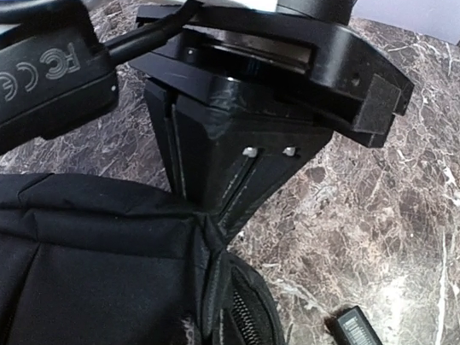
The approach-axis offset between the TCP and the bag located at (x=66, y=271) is 25 mm.
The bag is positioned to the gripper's left.
